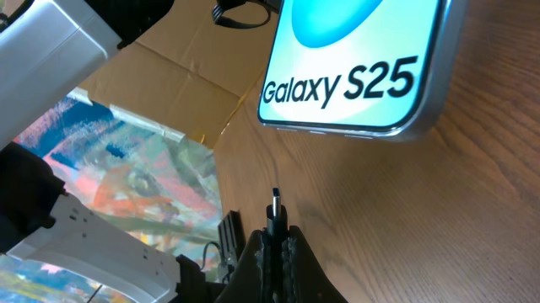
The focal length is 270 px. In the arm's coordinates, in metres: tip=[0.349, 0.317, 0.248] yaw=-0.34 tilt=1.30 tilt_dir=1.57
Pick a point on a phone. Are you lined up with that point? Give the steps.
Phone: at (359, 71)
Spot straight below the gripper: below the picture
Offset right in the picture ≈ 0.058 m
Offset up in the picture ≈ 0.022 m
Picture right, in the arm's axes = (cos(yaw), sin(yaw)) = (cos(-0.34), sin(-0.34)) = (0.943, -0.333)
Picture up, in the arm's axes = (-sin(yaw), cos(yaw)) = (0.333, 0.943)
Move = offset right × picture right + offset up × picture up = 0.058 × (0.943, -0.333) + 0.022 × (0.333, 0.943) = (0.062, 0.001) m
Goal = tip + move = (0.349, 0.317) + (0.062, 0.001) = (0.411, 0.318) m
Length of the move = √(0.062² + 0.001²) = 0.062 m
Lined up (within 0.02 m)? 0.062 ≥ 0.02, so no
